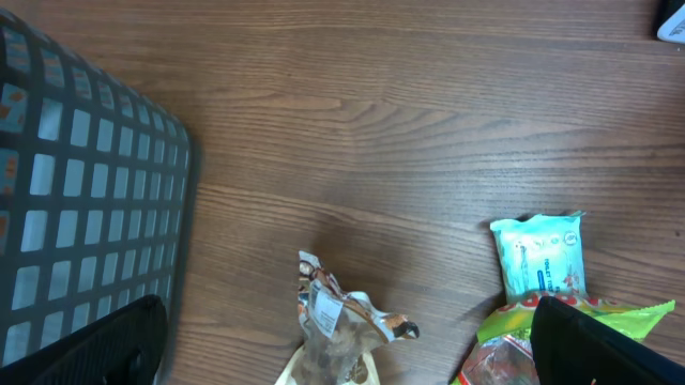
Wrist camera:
To center the green packet near (x=632, y=320) on the tool axis, the gripper moves 0.22 metres right and 0.13 metres down.
The forward distance from the fingertips along the tool axis to the teal packet near (x=538, y=242) is 0.20 metres.
The left/right gap between the gripper fingers and the teal packet near (x=538, y=242) measures 0.18 metres right.
The forward offset of the green packet near (x=632, y=320) from the gripper's fingertips along the tool axis is 0.12 metres.
